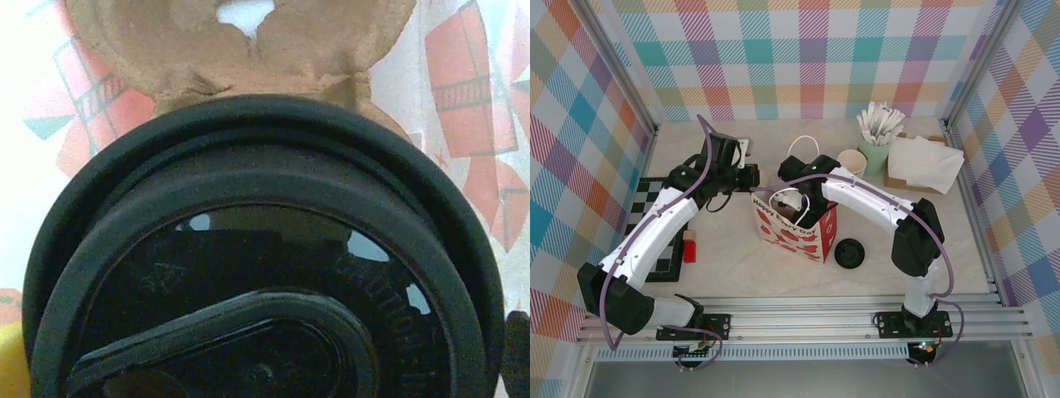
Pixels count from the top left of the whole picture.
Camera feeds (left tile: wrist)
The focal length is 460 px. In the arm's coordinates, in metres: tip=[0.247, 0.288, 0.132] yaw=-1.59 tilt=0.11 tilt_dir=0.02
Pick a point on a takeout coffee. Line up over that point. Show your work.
Takeout coffee: at (252, 285)
Spot straight below the gripper: (277, 343)
Gap right in the image: about -0.004 m
Gap up in the image: about 0.021 m
Image right, in the arm's axes = (cos(yaw), sin(yaw)) = (cos(-1.59), sin(-1.59)) = (-0.019, -1.000)
Image up, in the arm's axes = (-sin(yaw), cos(yaw)) = (1.000, -0.019)
Move = gap right * image right + gap up * image up = -0.004 * (-0.019, -1.000) + 0.021 * (1.000, -0.019) = (0.021, 0.004) m
Goal = tip + move = (0.247, 0.288) + (0.021, 0.004) = (0.268, 0.292) m
Distance to move = sqrt(0.021^2 + 0.004^2) = 0.021 m
Lined up already (within 0.02 m)? 0.021 >= 0.02, so no
